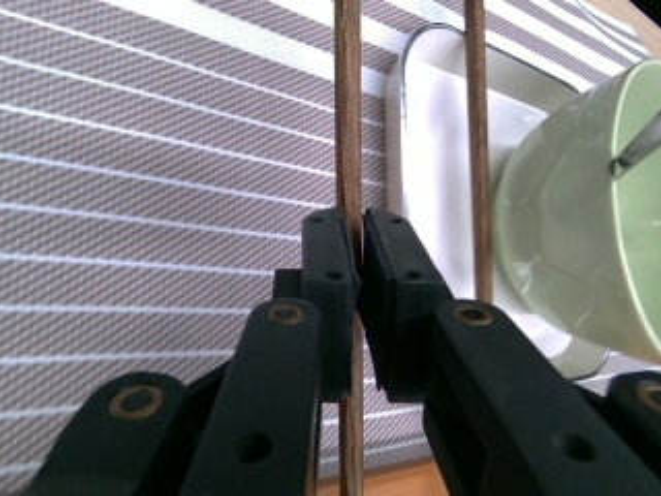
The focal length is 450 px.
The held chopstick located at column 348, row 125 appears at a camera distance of 4 in.
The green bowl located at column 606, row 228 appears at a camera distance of 6 in.
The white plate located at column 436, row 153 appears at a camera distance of 8 in.
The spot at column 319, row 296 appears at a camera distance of 3 in.
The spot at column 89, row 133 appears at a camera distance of 5 in.
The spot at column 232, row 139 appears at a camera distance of 6 in.
